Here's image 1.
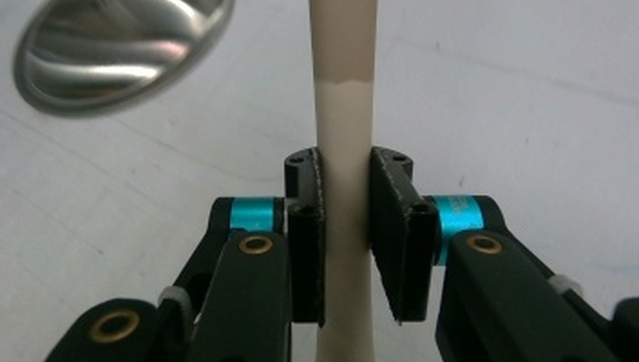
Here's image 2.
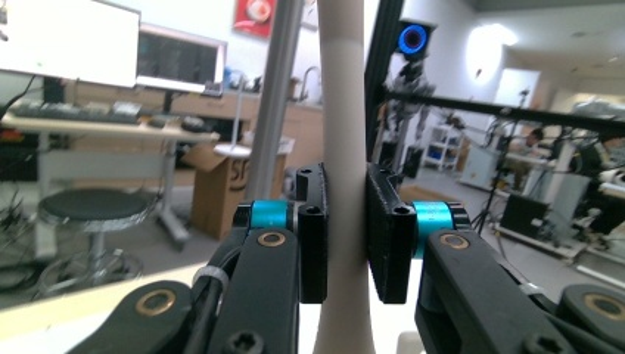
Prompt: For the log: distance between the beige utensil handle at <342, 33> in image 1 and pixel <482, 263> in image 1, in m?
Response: About 0.051 m

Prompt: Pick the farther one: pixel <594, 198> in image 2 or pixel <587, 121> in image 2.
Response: Pixel <594, 198> in image 2

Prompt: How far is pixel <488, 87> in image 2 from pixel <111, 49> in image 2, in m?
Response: About 5.478 m

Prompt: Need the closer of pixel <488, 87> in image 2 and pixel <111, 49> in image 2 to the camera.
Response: Pixel <111, 49> in image 2

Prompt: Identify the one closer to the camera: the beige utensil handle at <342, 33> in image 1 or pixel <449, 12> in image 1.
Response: The beige utensil handle at <342, 33> in image 1

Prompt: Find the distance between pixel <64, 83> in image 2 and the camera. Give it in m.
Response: About 1.406 m

